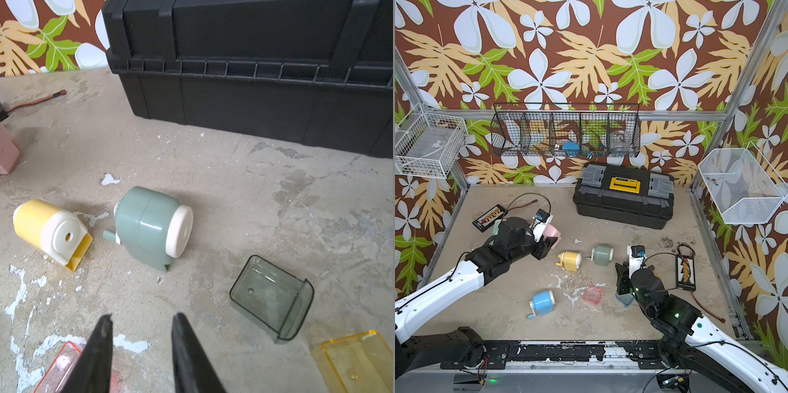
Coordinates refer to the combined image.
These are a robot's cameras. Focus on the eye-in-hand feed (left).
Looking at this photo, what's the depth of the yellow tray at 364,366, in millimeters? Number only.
237
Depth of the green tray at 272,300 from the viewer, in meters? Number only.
0.26
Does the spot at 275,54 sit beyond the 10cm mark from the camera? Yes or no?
yes
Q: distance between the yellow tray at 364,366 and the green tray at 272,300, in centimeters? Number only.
8
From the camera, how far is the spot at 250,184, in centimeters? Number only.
34
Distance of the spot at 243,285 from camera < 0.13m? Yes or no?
no
